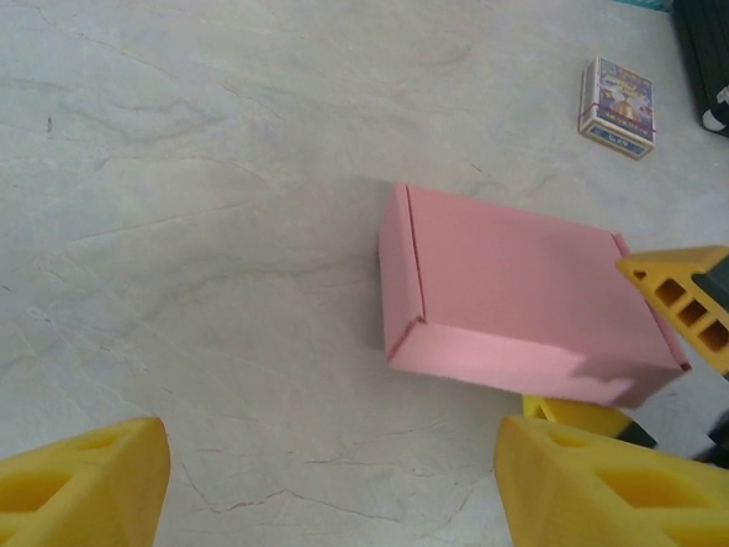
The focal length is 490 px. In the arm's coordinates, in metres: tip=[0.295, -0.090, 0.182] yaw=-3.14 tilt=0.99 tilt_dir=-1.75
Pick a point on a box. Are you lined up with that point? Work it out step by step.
Box: pixel (618, 116)
Where the gripper would land if lowered straight down: (241, 498)
Offset right in the picture ≈ 0.287 m
Offset up in the picture ≈ 0.288 m
Picture right, in the arm's axes = (cos(yaw), sin(yaw)) = (cos(-3.14), sin(-3.14)) = (-1.000, -0.002)
Picture up, in the arm's axes = (-sin(yaw), cos(yaw)) = (0.002, -1.000)
Move = offset right × picture right + offset up × picture up = 0.287 × (-1.000, -0.002) + 0.288 × (0.002, -1.000) = (-0.286, -0.289) m
Target = tip + move = (0.295, -0.090) + (-0.286, -0.289) = (0.009, -0.379) m
Length of the move = √((-0.286)² + (-0.289)²) = 0.407 m
Lined up (within 0.02 m)? 0.407 ≥ 0.02, so no
